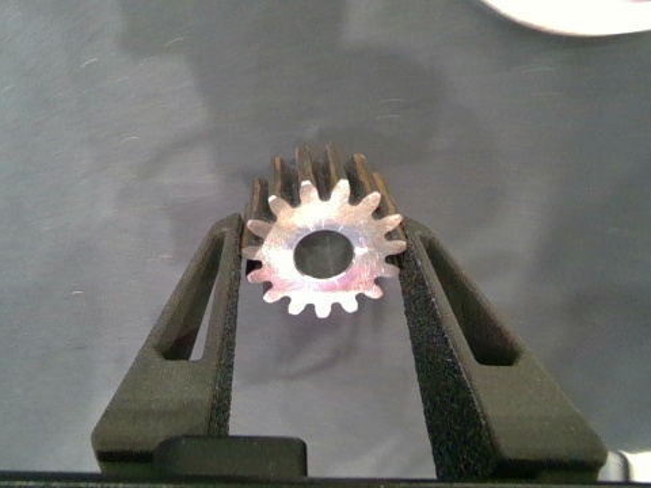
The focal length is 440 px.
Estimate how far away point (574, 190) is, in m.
0.16
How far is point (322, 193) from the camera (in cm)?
10.8
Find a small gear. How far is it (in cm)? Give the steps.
Pixel: (318, 248)
Edges: (243, 239), (398, 225)
Apparent size = √((398 − 243)² + (239 − 225)²) = 156 px
Physical size ≈ 3.8 cm
Distance from the camera = focal length × physical size ÷ apparent size = 440 × 3.8 ÷ 156 = 10.7 cm
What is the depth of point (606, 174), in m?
0.16
